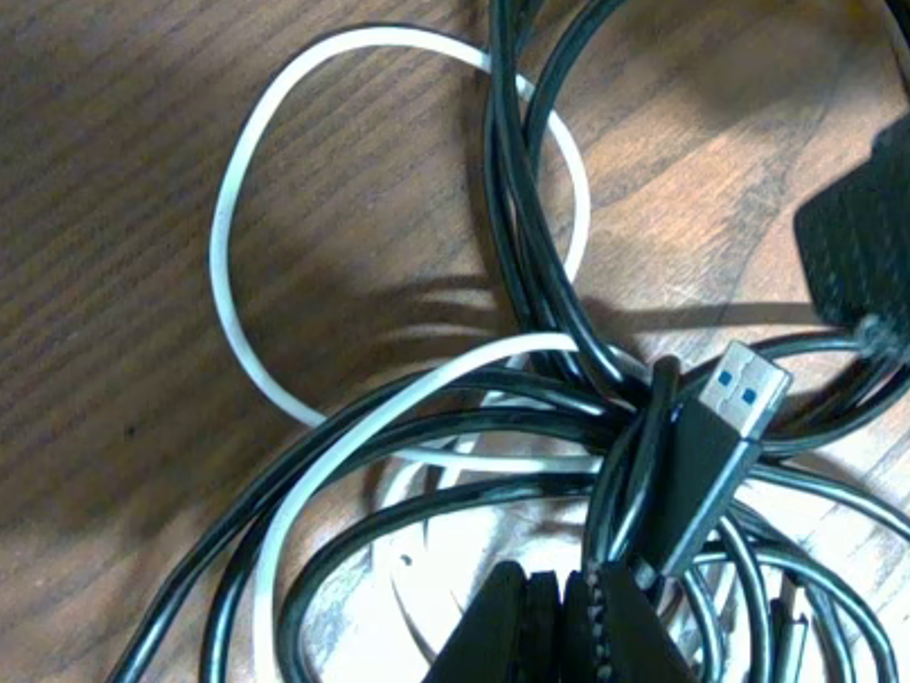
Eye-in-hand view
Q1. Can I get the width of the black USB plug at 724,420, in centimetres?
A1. 1.3 centimetres.

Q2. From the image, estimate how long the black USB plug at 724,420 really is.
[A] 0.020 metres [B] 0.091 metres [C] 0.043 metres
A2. [C] 0.043 metres

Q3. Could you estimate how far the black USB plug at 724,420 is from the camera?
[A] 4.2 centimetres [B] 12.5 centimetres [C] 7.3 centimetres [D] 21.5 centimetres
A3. [B] 12.5 centimetres

